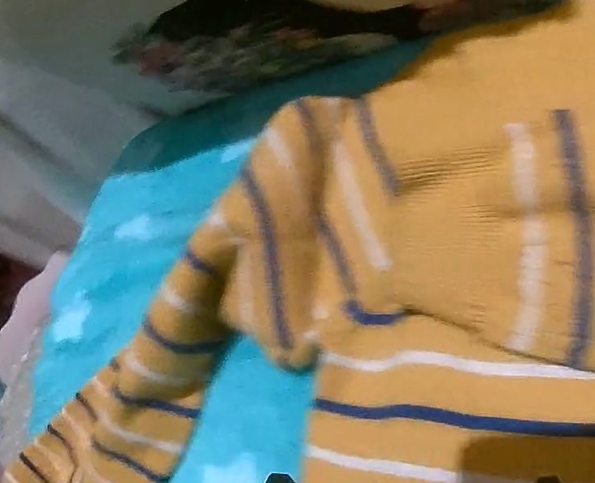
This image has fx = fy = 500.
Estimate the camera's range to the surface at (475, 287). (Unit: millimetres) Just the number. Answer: 173
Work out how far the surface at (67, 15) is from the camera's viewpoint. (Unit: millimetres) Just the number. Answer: 253
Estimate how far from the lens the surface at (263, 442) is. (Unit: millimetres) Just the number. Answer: 231
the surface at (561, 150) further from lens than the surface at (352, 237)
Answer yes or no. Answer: No.
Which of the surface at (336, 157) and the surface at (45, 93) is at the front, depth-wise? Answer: surface at (336, 157)
